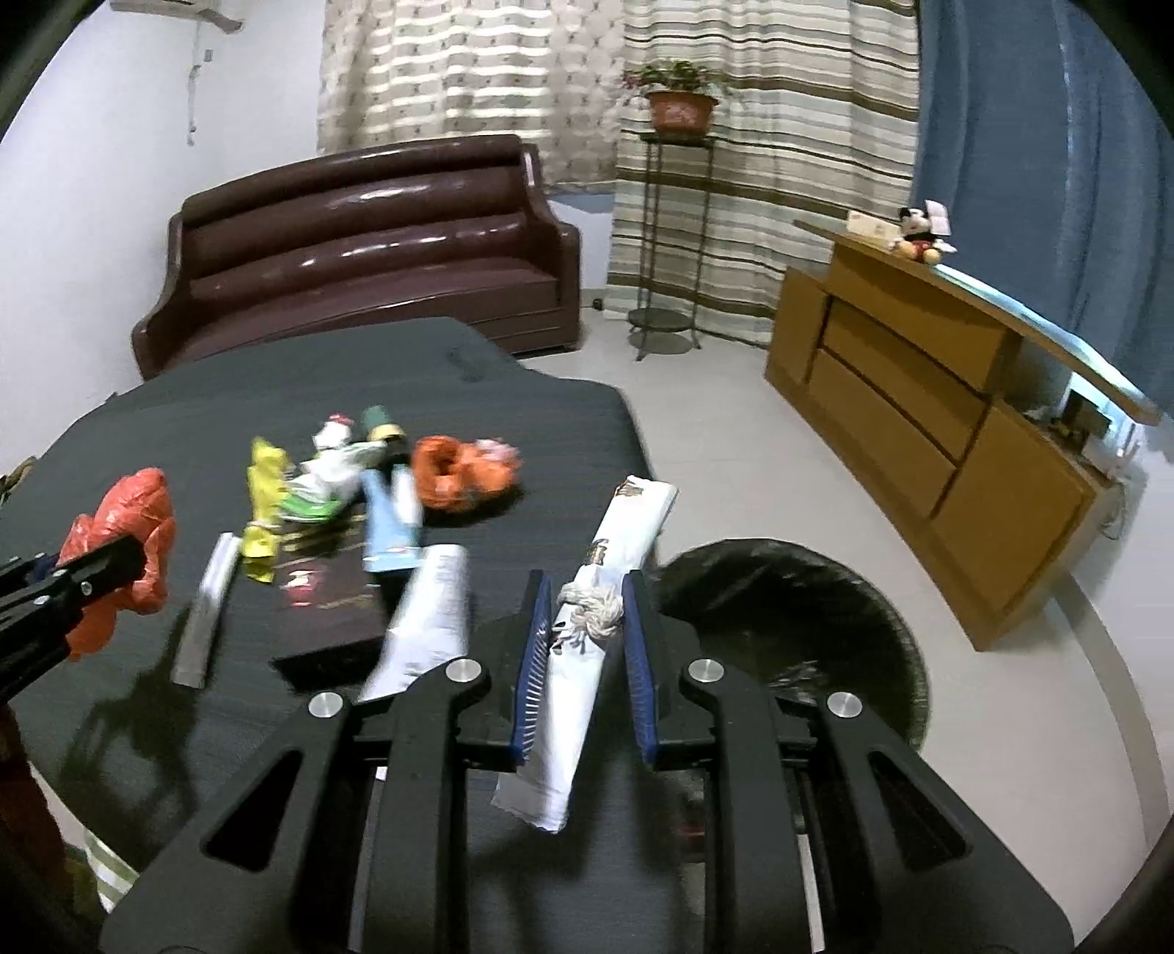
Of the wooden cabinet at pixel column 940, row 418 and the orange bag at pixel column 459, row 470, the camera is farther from the wooden cabinet.
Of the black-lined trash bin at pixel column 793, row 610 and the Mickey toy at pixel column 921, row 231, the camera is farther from the Mickey toy.
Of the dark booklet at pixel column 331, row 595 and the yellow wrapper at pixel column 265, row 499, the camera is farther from the yellow wrapper.
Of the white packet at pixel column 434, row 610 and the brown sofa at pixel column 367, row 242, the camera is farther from the brown sofa.
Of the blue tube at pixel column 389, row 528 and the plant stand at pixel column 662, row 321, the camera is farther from the plant stand.
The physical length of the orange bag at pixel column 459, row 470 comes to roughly 2 inches.
